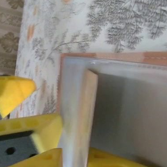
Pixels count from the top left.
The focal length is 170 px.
Give the fingertip-relative position of the tan credit card at (86,108), gripper frame. Tell me briefly. -> 0.3 inches right, 0.6 inches up and 1.0 inches forward.
